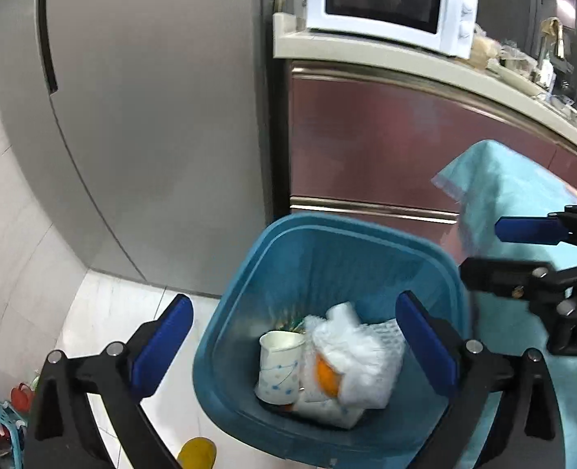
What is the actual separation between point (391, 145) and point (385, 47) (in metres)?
0.20

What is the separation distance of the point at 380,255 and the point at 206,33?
1.253 feet

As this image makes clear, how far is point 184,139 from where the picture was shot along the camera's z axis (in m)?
0.41

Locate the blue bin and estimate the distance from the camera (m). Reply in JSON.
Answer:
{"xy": [332, 270], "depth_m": 0.271}

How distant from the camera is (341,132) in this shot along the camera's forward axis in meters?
0.46

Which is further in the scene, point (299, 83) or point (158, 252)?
point (158, 252)

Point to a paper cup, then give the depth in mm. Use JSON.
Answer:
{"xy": [279, 368], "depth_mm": 235}

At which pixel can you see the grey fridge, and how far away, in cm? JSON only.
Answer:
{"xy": [149, 123], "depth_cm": 38.8}

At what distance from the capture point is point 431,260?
213 mm

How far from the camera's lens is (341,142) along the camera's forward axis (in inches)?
18.86

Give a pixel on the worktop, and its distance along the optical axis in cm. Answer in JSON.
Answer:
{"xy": [414, 62], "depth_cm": 32.1}

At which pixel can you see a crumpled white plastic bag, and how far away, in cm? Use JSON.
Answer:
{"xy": [353, 356], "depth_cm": 25.0}

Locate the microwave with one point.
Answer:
(389, 1)

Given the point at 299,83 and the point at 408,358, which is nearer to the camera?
the point at 408,358

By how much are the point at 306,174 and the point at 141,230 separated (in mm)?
490

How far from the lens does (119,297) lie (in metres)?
0.89

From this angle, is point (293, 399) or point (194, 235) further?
point (194, 235)

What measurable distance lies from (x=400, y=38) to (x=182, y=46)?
18.65 inches

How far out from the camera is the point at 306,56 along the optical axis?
34.9cm

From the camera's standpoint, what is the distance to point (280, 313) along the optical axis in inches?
12.23

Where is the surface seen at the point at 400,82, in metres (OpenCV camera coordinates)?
(0.200, -0.272, 0.358)

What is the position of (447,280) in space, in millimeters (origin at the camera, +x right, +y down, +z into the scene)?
(149, 45, 200)

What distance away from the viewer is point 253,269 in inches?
8.23
